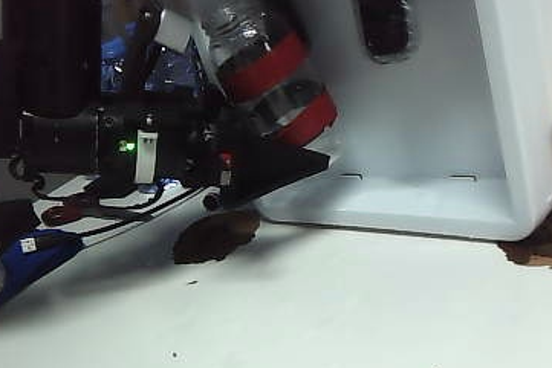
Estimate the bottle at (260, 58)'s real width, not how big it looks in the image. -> Roughly 6.1 cm.
